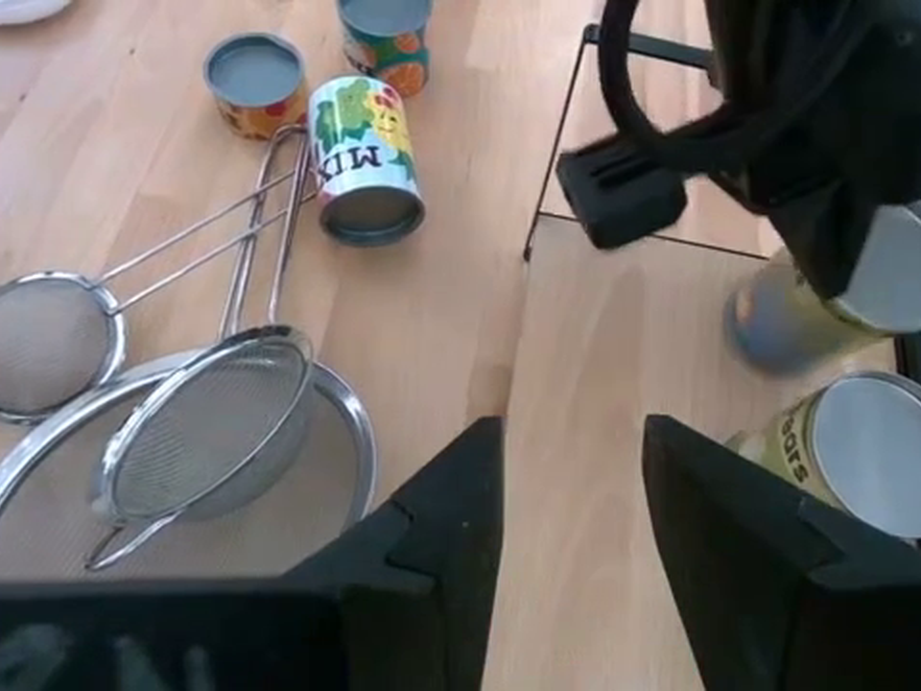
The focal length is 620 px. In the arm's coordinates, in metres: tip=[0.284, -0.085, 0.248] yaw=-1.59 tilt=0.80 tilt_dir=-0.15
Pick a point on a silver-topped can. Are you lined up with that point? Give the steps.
Silver-topped can: pixel (789, 327)
Going straight down, the gripper lands at: (480, 571)
Gap right in the picture ≈ 0.139 m
Gap up in the picture ≈ 0.104 m
Picture right, in the arm's axes = (cos(yaw), sin(yaw)) = (cos(-1.59), sin(-1.59)) = (-0.019, -1.000)
Picture up, in the arm's axes = (-sin(yaw), cos(yaw)) = (1.000, -0.019)
Move = gap right × picture right + gap up × picture up = 0.139 × (-0.019, -1.000) + 0.104 × (1.000, -0.019) = (0.101, -0.141) m
Goal = tip + move = (0.284, -0.085) + (0.101, -0.141) = (0.385, -0.226) m
Distance to move = √(0.101² + (-0.141)²) = 0.173 m
Lined up (within 0.02 m)? 0.173 ≥ 0.02, so no
